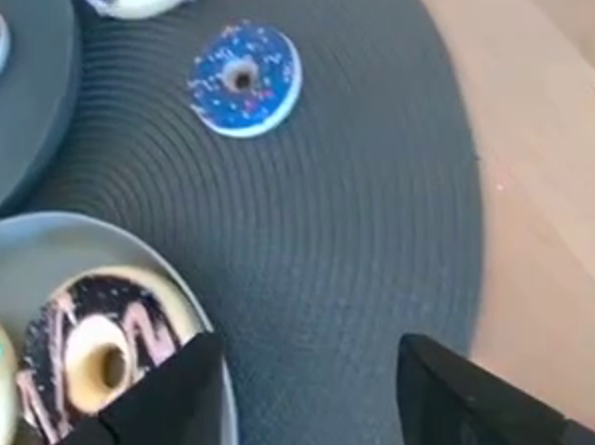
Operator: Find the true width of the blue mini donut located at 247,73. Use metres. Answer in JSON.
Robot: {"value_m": 0.050}
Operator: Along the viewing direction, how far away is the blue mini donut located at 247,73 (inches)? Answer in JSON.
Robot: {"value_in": 10.9}
